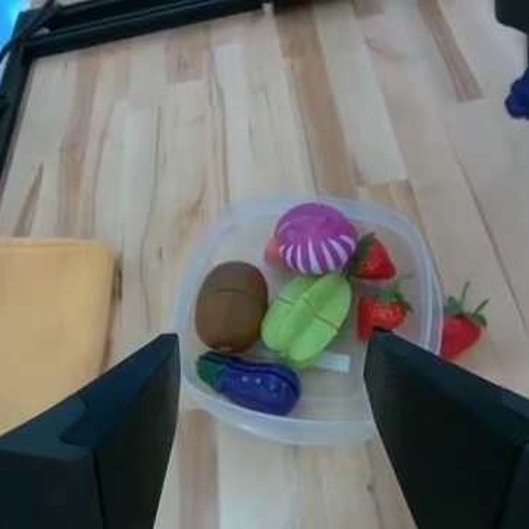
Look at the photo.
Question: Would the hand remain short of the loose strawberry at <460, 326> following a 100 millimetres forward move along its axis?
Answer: yes

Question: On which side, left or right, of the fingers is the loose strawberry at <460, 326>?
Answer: right

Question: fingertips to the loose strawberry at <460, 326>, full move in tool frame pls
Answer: right 140 millimetres, then down 83 millimetres, then forward 178 millimetres

